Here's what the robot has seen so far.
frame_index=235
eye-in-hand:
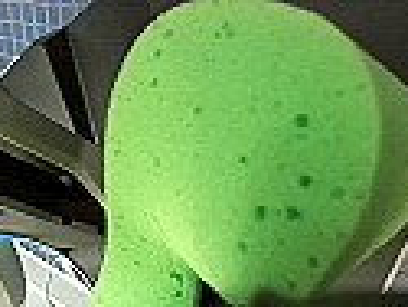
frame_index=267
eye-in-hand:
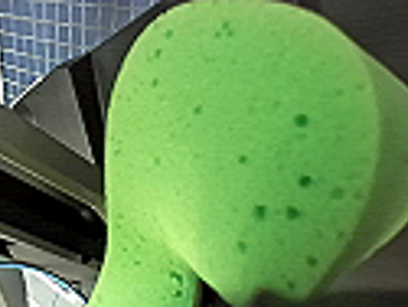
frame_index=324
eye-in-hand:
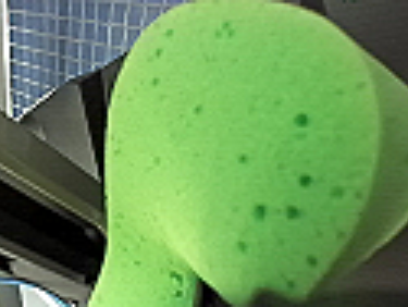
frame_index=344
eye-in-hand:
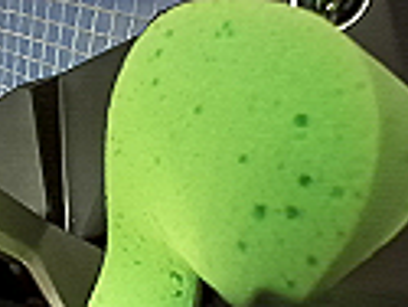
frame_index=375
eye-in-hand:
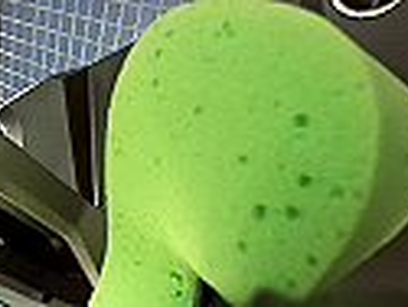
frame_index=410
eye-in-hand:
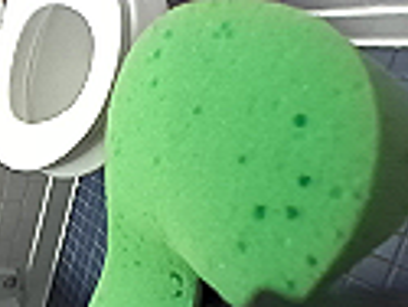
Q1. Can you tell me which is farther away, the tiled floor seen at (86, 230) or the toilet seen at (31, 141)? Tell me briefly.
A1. The tiled floor.

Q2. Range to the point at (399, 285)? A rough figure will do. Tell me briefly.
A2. The camera is 52 cm from the point at (399, 285).

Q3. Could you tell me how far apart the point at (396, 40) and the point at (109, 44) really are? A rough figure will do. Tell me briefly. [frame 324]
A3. 65 cm or so.

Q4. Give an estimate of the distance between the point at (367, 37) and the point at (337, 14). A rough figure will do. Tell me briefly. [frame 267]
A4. The distance is about 3 cm.

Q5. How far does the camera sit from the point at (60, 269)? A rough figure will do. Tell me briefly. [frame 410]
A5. 111 cm or so.

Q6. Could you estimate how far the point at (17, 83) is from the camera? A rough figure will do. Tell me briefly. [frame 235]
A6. Looks like 45 cm.

